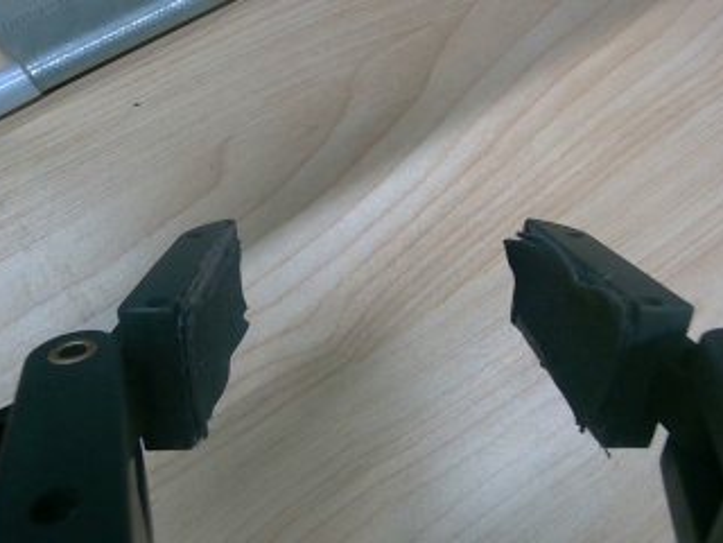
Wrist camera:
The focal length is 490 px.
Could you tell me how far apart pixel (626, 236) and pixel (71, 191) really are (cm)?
Approximately 18.5 centimeters.
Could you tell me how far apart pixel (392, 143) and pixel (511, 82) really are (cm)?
Approximately 5.3 centimeters.
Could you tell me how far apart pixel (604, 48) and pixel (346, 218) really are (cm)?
Approximately 12.3 centimeters.
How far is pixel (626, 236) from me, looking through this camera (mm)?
Approximately 169 millimeters.
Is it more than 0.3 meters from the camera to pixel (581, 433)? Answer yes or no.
No.
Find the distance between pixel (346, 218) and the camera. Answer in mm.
Approximately 161 millimeters.
